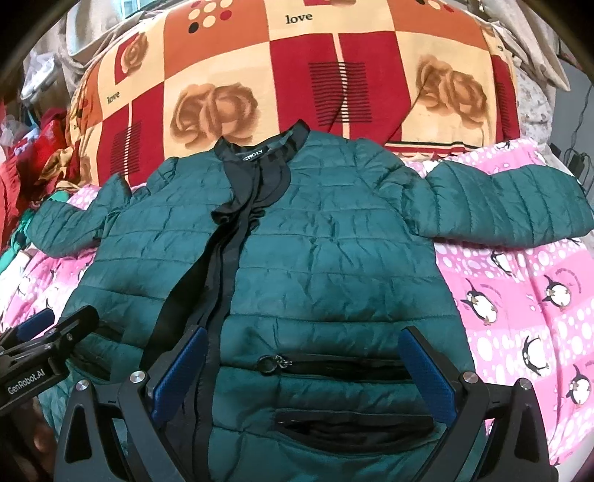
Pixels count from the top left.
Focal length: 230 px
Q1. Give me the depth of the spot at pixel <429, 104>.
A1. 32.7 cm

Q2. Tell me whether the spot at pixel <429, 253> is closer to the camera than the spot at pixel <320, 93>.
A2. yes

Q3. Please verify whether the lens is less than 20 cm from the spot at pixel <378, 103>.
A3. no

Q4. Is distance camera to the spot at pixel <383, 224> smaller than 50 cm?
A4. yes

